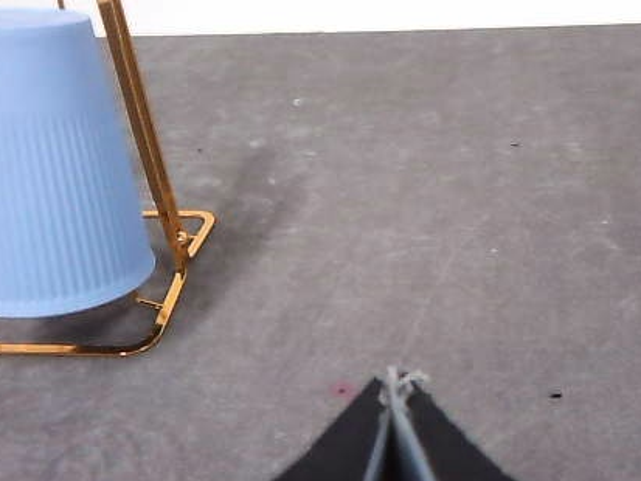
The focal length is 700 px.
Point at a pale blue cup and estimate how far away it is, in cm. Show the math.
Pixel: (42, 228)
Opposite edges: (24, 10), (53, 313)
Apparent span = √((53 - 24)² + (313 - 10)²) = 304 px
True span ≈ 11.2 cm
Distance from the camera = focal length × true span / apparent span = 700 × 11.2 / 304 = 25.8 cm
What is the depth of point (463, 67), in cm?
62.1
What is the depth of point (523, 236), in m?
0.389
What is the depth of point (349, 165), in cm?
46.9
